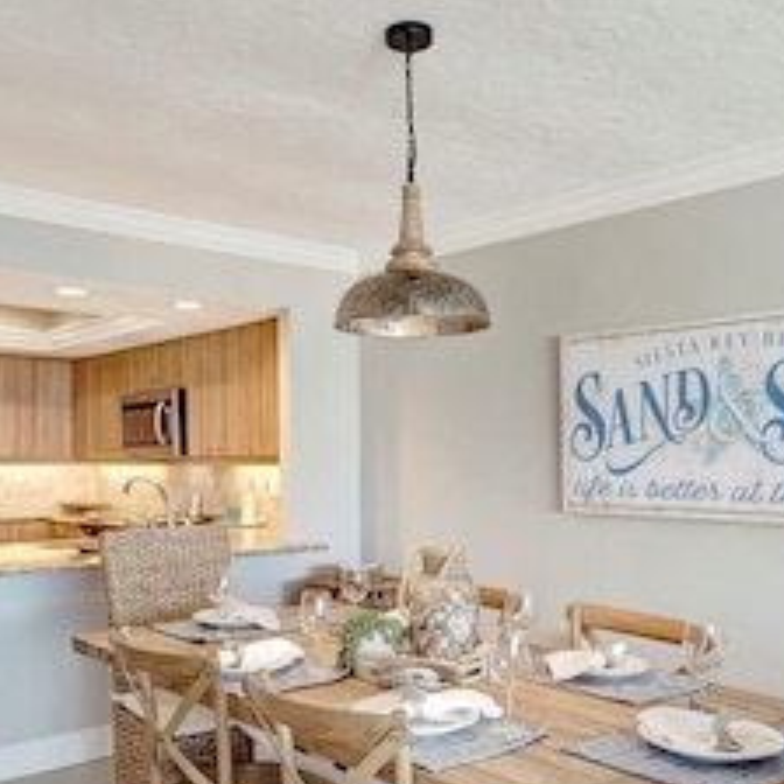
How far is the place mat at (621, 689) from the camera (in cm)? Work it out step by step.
Edges: (572, 691), (694, 677)
Real size ≈ 31.3 cm
Size in pixels = √((694 - 572)² + (691 - 677)²) = 123 px
Focal length ≈ 940 px
Depth = focal length × real size / size in pixels = 940 × 31.3 / 123 = 239.2 cm
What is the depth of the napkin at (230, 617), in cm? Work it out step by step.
Edges: (191, 616), (280, 617)
Real size ≈ 29.0 cm
Size in pixels = √((280 - 191)² + (617 - 616)²) = 89 px
Depth = focal length × real size / size in pixels = 940 × 29.0 / 89 = 306.3 cm
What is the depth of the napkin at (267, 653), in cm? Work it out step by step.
Edges: (219, 664), (302, 648)
Real size ≈ 22.5 cm
Size in pixels = √((302 - 219)² + (664 - 648)²) = 85 px
Depth = focal length × real size / size in pixels = 940 × 22.5 / 85 = 248.8 cm
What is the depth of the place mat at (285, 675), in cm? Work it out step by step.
Edges: (224, 679), (345, 672)
Real size ≈ 31.4 cm
Size in pixels = √((345 - 224)² + (679 - 672)²) = 121 px
Depth = focal length × real size / size in pixels = 940 × 31.4 / 121 = 243.9 cm
